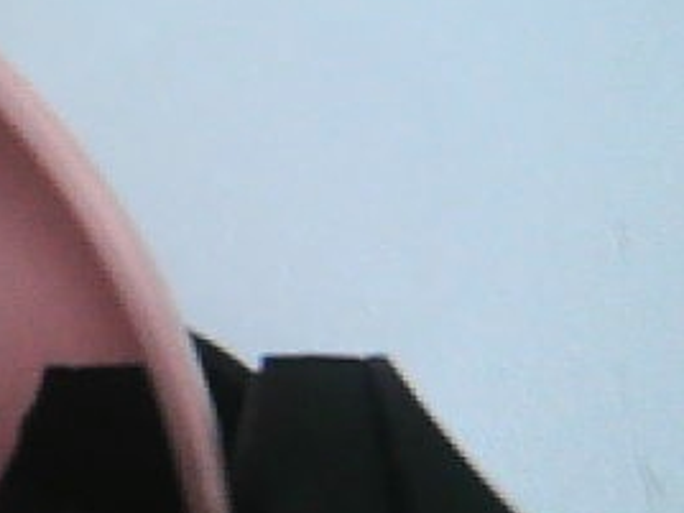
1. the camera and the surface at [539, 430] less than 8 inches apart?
No
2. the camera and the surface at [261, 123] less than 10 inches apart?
No
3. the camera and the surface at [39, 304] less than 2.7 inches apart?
No
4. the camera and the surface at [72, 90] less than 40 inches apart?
Yes
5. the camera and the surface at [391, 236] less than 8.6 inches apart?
No
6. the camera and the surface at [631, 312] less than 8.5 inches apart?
No
